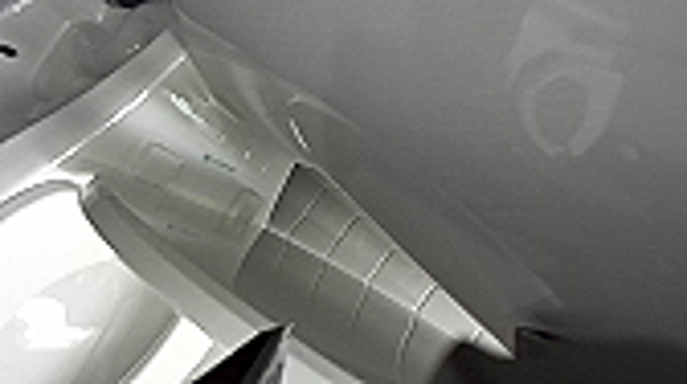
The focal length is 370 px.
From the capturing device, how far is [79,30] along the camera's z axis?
578 mm

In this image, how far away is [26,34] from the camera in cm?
54.6

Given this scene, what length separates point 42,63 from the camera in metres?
0.570
